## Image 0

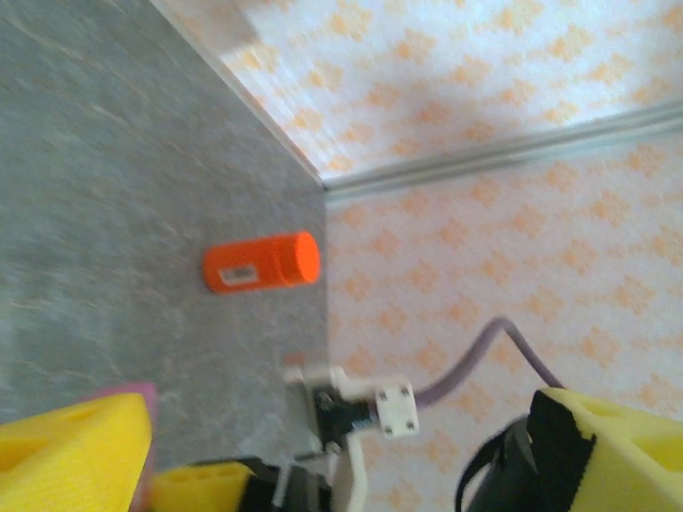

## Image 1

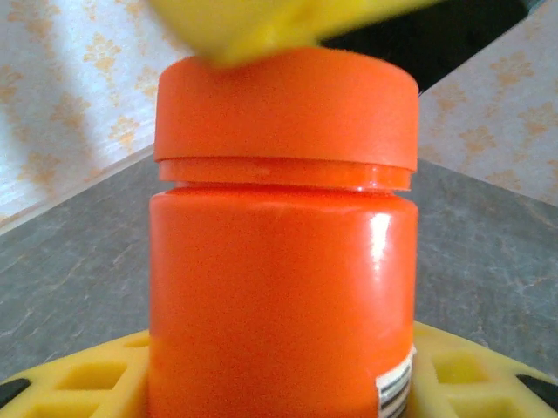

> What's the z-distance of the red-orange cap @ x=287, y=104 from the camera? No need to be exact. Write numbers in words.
five centimetres
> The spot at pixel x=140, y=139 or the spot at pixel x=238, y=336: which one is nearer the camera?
the spot at pixel x=238, y=336
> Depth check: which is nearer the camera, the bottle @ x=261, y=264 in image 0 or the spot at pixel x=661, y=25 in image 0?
the bottle @ x=261, y=264 in image 0
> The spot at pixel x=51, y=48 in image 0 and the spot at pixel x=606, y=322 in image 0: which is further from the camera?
the spot at pixel x=606, y=322 in image 0
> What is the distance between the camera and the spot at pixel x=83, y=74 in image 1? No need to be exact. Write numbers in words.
forty-nine centimetres
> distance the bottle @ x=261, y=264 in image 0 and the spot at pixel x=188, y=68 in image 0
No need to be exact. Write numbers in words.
twenty-four centimetres
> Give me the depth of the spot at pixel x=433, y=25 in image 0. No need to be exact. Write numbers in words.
fifty centimetres
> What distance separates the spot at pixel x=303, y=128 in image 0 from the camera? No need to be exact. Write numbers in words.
sixty-eight centimetres
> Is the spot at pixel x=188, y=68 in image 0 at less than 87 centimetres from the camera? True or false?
true
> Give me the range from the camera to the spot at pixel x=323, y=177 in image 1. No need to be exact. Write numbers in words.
five centimetres
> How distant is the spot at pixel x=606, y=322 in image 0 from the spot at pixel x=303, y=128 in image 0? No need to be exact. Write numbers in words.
fifty-five centimetres
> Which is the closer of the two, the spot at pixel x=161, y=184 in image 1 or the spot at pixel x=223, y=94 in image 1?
the spot at pixel x=223, y=94 in image 1
